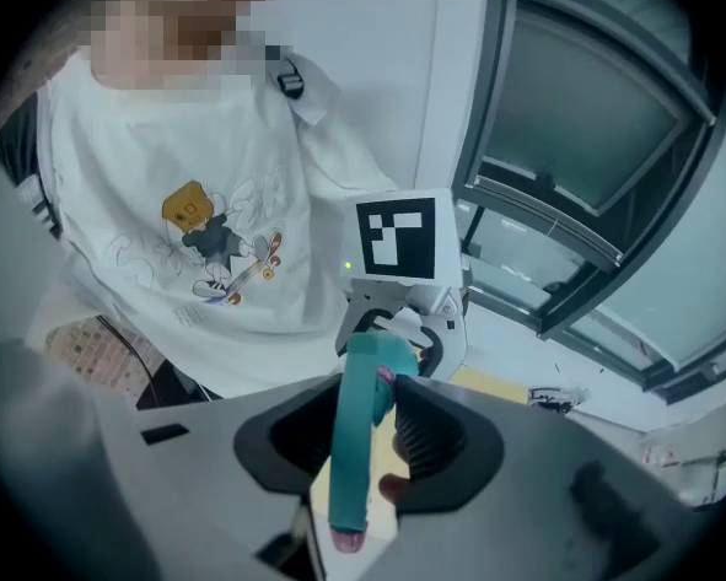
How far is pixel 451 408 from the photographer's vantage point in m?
0.063

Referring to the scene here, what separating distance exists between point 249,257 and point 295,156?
0.154 meters

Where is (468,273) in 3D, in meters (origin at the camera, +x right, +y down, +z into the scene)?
(0.097, -0.016, 0.156)

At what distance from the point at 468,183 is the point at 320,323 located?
782 millimetres

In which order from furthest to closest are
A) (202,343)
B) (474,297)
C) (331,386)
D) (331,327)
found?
1. (474,297)
2. (331,327)
3. (202,343)
4. (331,386)

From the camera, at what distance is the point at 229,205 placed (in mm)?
168

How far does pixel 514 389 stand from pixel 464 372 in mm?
208

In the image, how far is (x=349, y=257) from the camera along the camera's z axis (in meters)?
0.138

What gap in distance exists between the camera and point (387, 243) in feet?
0.391

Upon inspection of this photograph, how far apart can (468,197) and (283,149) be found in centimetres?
77.4

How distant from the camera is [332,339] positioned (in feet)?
1.246

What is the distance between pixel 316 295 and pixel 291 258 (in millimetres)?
94

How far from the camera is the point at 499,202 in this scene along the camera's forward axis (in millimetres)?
617

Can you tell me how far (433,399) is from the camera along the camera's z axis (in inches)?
2.85

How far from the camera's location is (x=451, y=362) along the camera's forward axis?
0.156 m

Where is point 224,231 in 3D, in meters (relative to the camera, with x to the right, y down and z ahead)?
(-0.155, -0.065, 0.175)

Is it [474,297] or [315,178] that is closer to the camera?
[315,178]

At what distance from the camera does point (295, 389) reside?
0.276 ft

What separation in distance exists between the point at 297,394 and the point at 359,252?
98 mm

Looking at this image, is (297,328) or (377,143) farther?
(377,143)

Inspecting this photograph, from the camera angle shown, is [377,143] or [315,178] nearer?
[315,178]

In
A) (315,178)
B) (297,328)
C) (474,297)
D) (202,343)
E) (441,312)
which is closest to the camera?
(441,312)

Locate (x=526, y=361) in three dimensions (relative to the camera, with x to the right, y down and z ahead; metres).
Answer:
(1.010, 0.452, 0.879)
